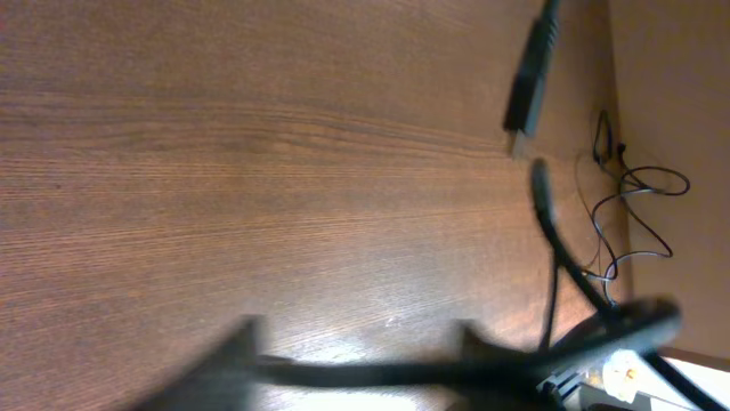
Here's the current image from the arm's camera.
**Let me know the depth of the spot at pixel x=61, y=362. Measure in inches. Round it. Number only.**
9

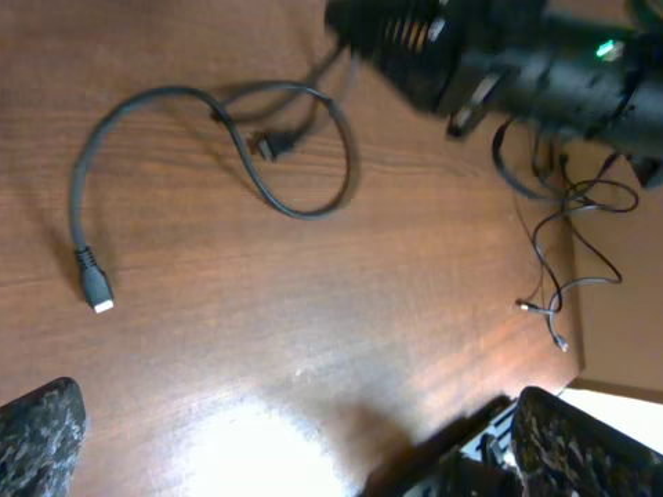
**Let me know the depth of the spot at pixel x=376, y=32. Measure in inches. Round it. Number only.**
9

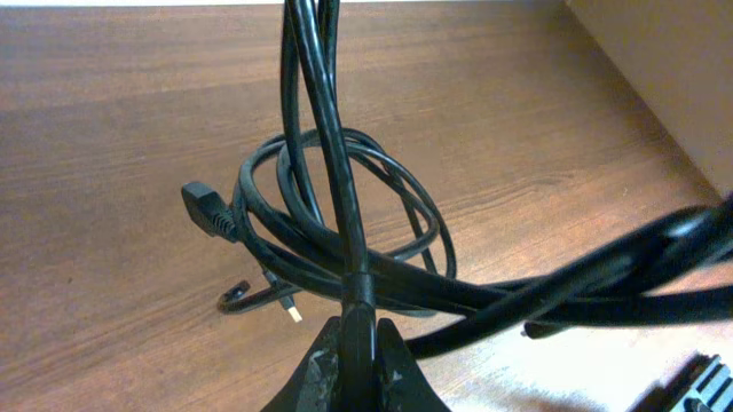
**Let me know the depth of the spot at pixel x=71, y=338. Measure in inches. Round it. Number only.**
12

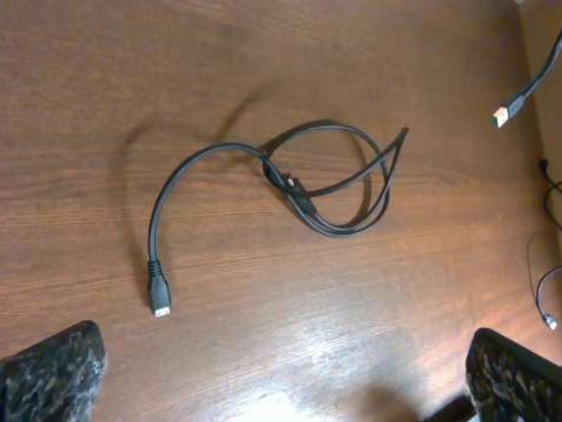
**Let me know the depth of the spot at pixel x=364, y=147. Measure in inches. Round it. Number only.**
19

